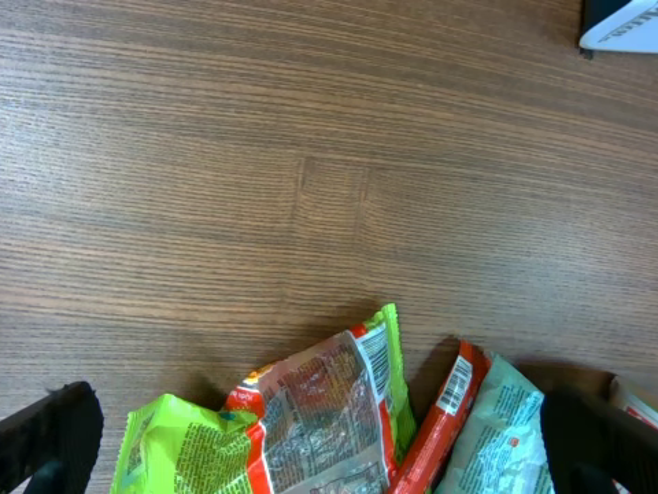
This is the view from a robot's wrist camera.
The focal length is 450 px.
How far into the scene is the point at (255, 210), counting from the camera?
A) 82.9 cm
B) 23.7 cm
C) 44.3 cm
B
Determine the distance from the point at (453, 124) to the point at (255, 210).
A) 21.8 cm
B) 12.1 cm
B
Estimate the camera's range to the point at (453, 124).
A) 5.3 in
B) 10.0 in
B
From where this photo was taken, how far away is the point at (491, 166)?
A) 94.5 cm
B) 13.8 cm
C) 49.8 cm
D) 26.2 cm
D
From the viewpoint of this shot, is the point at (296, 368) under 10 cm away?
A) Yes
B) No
B
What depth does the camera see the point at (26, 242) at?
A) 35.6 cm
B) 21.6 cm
B
